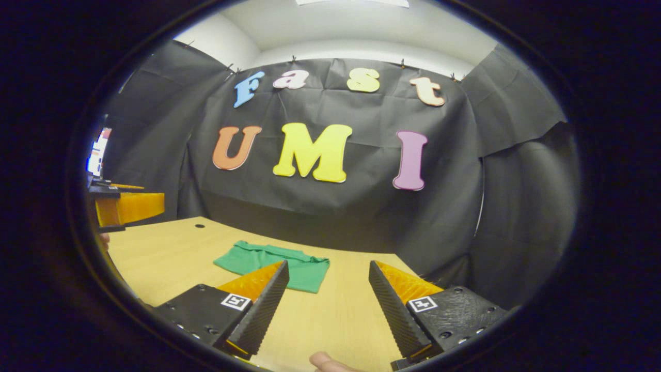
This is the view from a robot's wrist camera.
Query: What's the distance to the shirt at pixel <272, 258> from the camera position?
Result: That's 52.9 cm.
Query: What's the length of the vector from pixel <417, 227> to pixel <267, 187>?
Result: I'd say 74.4 cm.
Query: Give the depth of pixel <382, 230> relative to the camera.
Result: Somewhere near 72.4 cm.
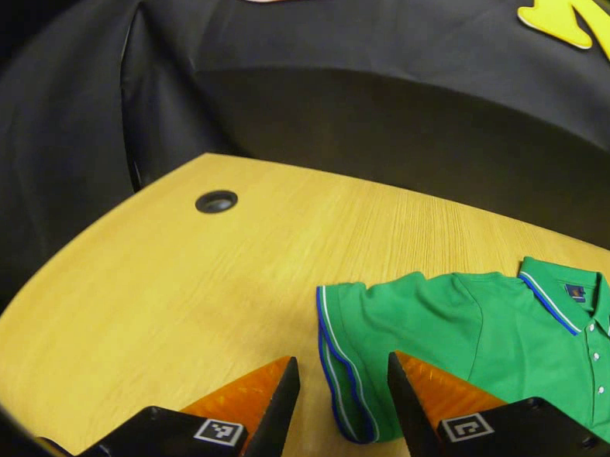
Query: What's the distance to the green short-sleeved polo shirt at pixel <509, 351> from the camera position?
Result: That's 12.3 cm.
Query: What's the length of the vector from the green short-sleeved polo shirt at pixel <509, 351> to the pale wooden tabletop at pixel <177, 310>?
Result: I'd say 27.7 cm.
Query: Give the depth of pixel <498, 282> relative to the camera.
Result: Somewhere near 18.3 cm.
